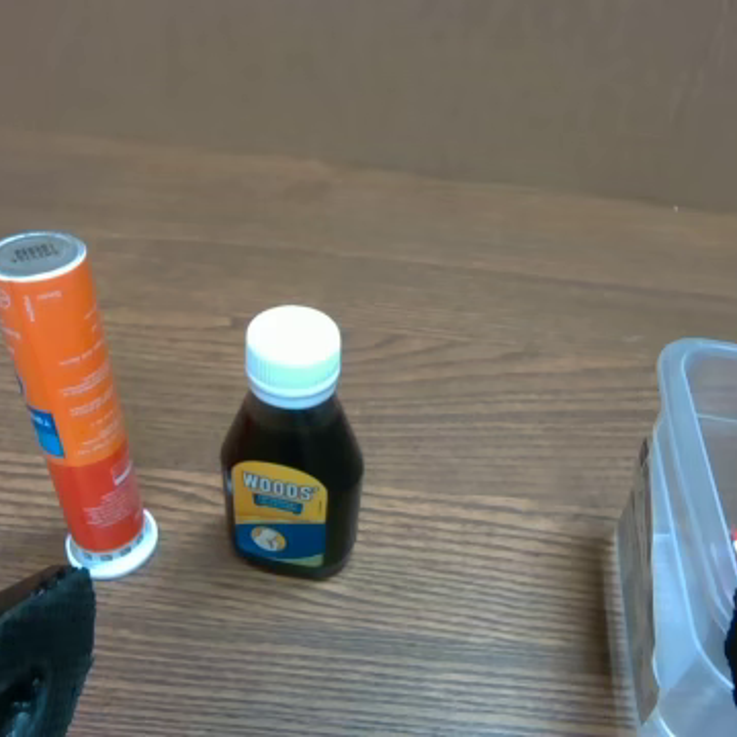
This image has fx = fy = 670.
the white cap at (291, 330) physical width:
2.9 cm
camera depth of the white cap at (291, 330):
20.8 cm
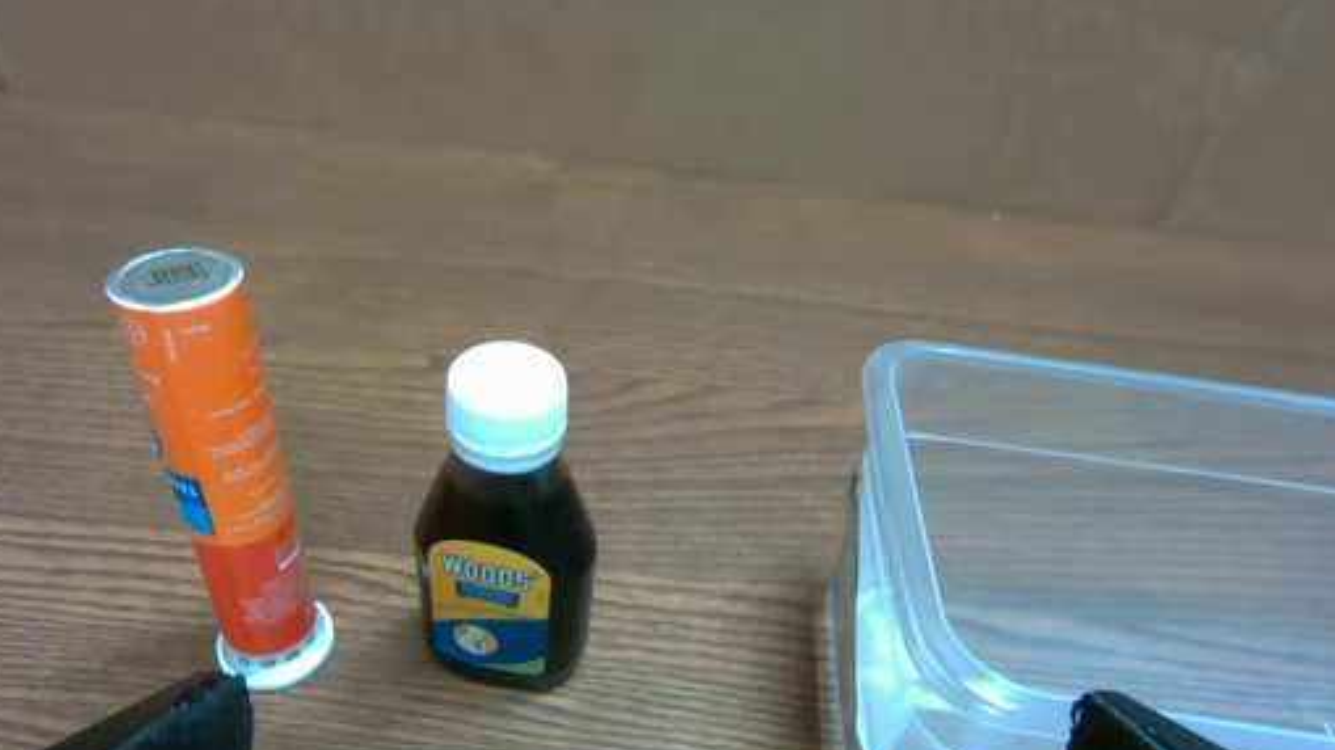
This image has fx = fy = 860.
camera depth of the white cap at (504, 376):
20.8 cm
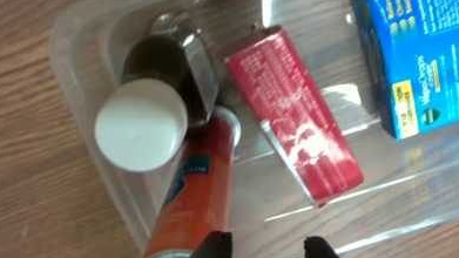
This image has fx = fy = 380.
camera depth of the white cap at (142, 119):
12.8 cm
